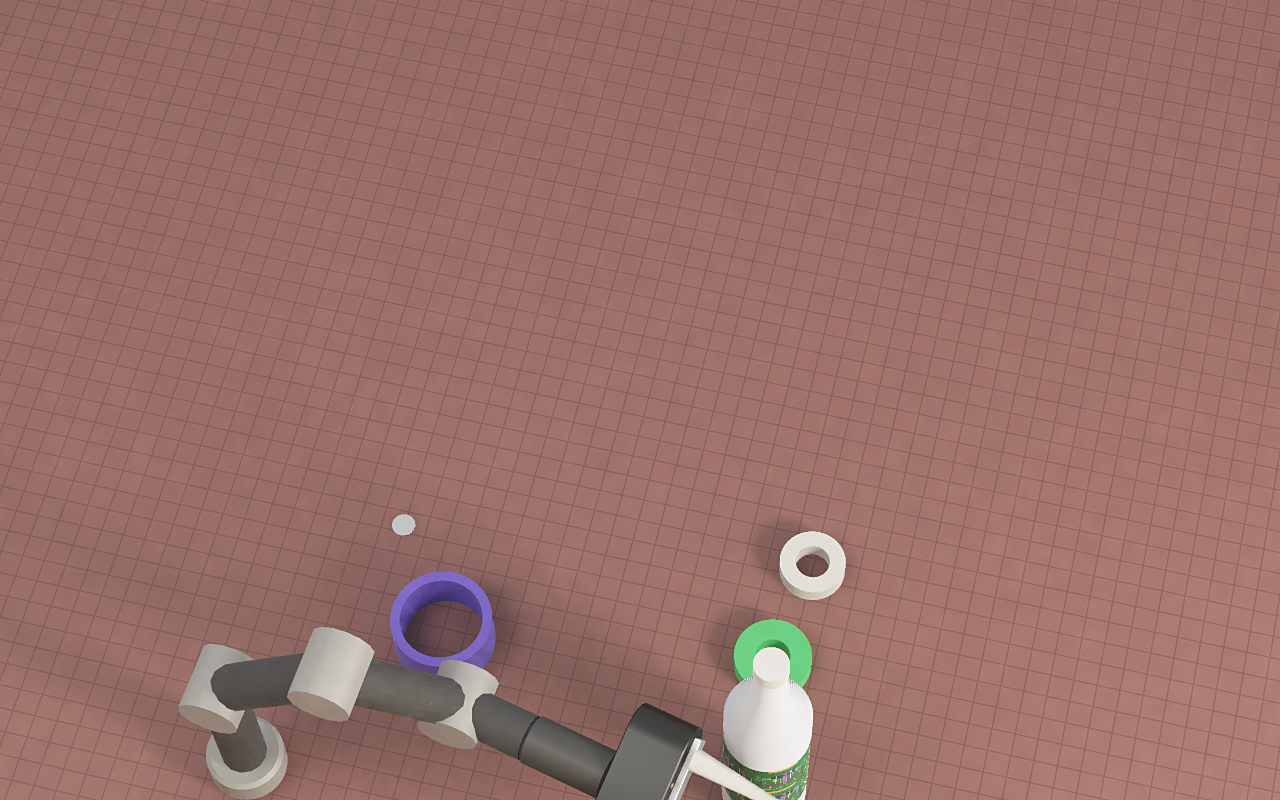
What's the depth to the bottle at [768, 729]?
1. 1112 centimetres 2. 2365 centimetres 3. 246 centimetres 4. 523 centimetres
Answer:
3
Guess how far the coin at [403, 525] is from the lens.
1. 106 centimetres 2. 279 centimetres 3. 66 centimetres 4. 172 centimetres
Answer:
2
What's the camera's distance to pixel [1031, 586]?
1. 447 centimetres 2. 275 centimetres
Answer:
2
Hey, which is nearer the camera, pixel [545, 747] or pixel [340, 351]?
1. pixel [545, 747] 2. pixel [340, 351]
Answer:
1
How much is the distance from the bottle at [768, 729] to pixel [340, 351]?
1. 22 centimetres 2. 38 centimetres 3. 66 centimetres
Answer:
3
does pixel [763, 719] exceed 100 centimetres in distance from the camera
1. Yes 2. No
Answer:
1
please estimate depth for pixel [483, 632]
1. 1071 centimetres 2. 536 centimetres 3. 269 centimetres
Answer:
3
